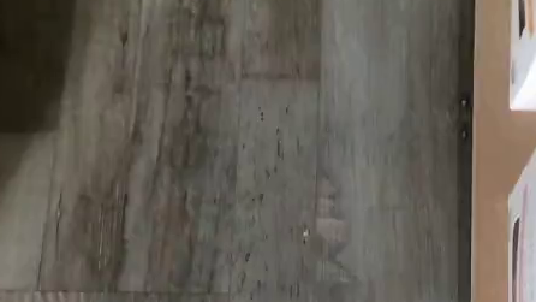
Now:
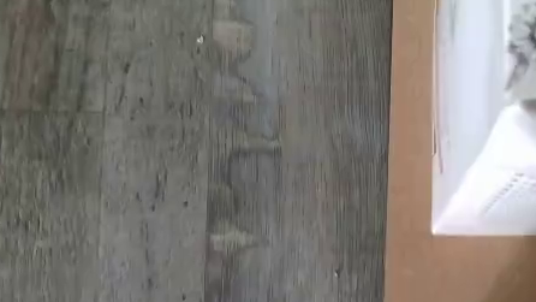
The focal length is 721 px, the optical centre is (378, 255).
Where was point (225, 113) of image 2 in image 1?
[325, 293]
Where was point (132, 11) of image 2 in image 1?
[252, 210]
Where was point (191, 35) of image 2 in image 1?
[299, 229]
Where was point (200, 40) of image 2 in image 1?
[306, 233]
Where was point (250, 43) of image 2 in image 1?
[346, 236]
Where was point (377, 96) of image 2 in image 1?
[450, 279]
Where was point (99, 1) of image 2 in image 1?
[225, 202]
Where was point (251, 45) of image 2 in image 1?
[347, 237]
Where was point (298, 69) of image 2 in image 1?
[385, 256]
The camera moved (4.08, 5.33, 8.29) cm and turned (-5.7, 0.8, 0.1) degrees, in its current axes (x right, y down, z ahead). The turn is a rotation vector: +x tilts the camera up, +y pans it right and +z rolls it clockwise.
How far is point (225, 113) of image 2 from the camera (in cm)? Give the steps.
Match in image 1: (325, 293)
Lens distortion: small
Without the rotation = (325, 293) rotated by (5.7, -0.8, -0.1) degrees = (315, 221)
Disparity in y = 221 - 113 = 108 px
Pixels from centre = 221 - 255 = -34 px
Depth = (focal length * move down - pixels from centre * move ahead) / disparity = (721 * 5.33 - (-34) * 8.29) / 108 = (3842.93 - (-281.86)) / 108 = 4124.79 / 108 = 38.2 cm
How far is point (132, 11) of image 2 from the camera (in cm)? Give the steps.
Match in image 1: (252, 210)
Lens distortion: small
Without the rotation = (252, 210) rotated by (5.7, -0.8, -0.1) degrees = (240, 137)
Disparity in y = 137 - 11 = 126 px
Pixels from centre = 137 - 255 = -118 px
Depth = (focal length * move down - pixels from centre * move ahead) / disparity = (721 * 5.33 - (-118) * 8.29) / 126 = (3842.93 - (-978.22)) / 126 = 4821.15 / 126 = 38.3 cm
